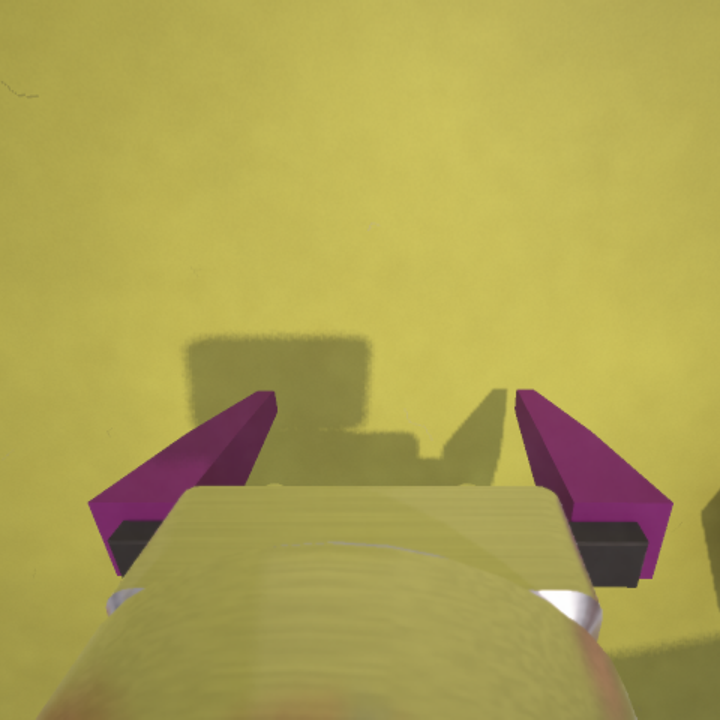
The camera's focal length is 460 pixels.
How far away along the pointing direction is pixel (375, 303) from the gripper fingertips?
1.3 centimetres
What is the separation between the fingertips and pixel (507, 105)?
8.9 centimetres
For the gripper to line up with pixel (375, 303), what vertical move in the gripper frame is needed?
2.8 centimetres up
